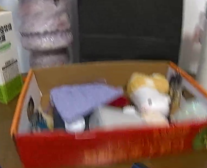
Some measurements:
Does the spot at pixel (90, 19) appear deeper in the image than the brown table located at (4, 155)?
Yes
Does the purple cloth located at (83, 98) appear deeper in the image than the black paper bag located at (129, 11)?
No
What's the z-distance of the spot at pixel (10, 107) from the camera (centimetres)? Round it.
41 cm
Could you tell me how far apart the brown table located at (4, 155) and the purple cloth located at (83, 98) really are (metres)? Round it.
0.16 m
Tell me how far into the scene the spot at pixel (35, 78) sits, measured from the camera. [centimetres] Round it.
43 cm
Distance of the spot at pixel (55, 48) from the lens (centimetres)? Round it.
47 cm
